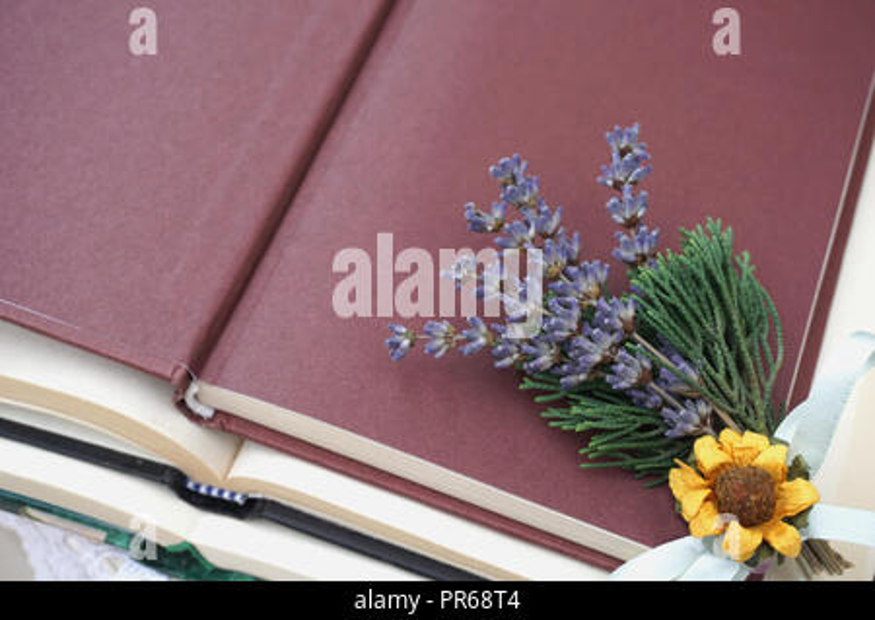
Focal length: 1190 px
The brown flower center located at (745, 494) lies at roughly 252mm from the camera.
Comparing the yellow sunflower located at (741, 494) and the spot at (691, 103), the smaller distance from the camera belongs to the yellow sunflower located at (741, 494).
Looking through the camera, the green conifer sprig located at (702, 335) is about 278mm away.
